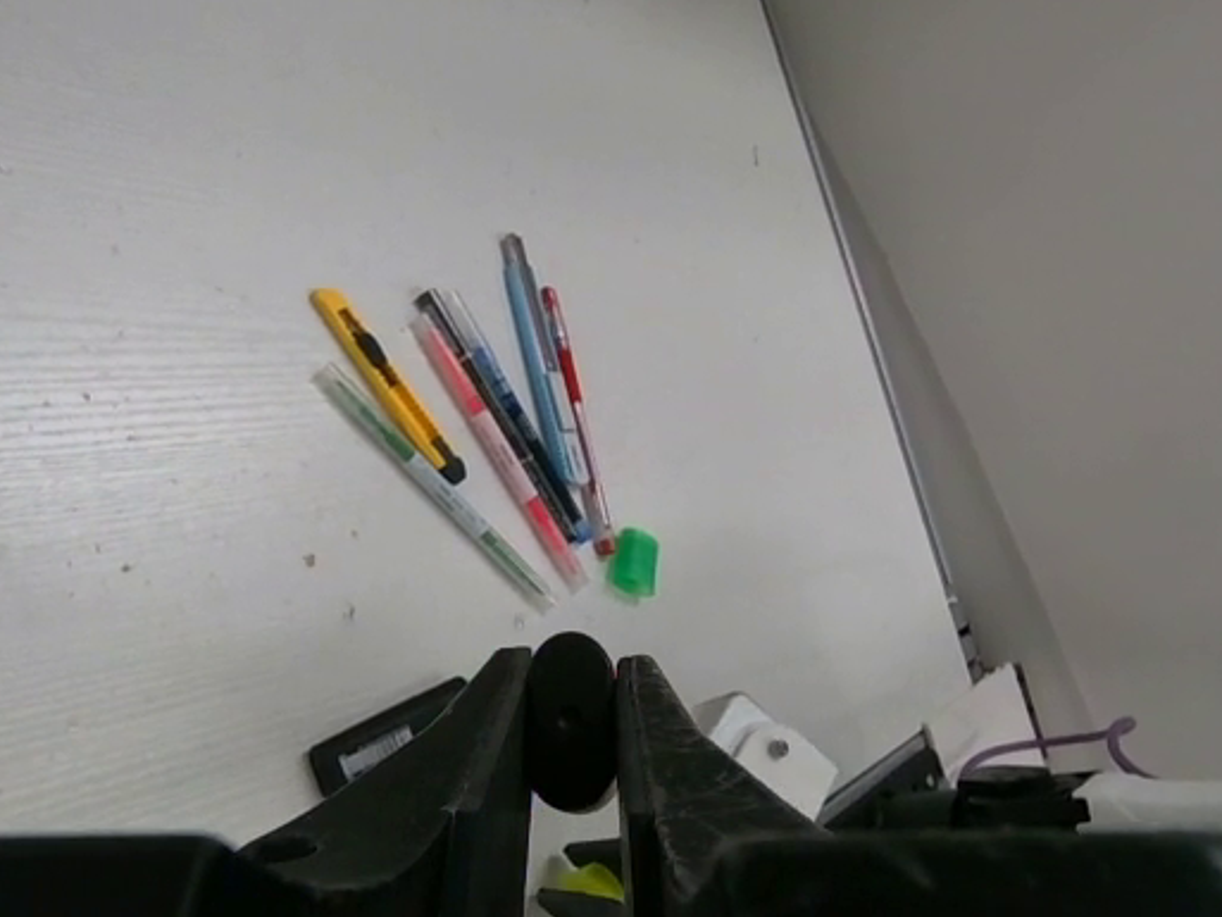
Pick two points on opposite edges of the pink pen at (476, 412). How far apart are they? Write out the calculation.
True span ≈ 15.3 cm
Edges: (417, 316), (581, 584)
Span in pixels = √((581 − 417)² + (584 − 316)²) = 314 px
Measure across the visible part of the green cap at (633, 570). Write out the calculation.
True span ≈ 3.6 cm
Edges: (632, 596), (636, 530)
Span in pixels = √((636 − 632)² + (596 − 530)²) = 66 px
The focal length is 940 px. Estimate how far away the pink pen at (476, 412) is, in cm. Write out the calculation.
Depth = focal length × true span ÷ span in pixels = 940 × 15.3 ÷ 314 = 45.8 cm
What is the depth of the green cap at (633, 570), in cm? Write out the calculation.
Depth = focal length × true span ÷ span in pixels = 940 × 3.6 ÷ 66 = 51.3 cm
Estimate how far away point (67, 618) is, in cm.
30.6
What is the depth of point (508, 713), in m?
0.11
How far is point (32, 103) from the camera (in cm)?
33.7
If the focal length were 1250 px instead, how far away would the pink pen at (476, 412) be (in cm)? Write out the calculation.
Depth = focal length × true span ÷ span in pixels = 1250 × 15.3 ÷ 314 = 60.9 cm
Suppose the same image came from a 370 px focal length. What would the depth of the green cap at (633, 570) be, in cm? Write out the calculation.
Depth = focal length × true span ÷ span in pixels = 370 × 3.6 ÷ 66 = 20.2 cm
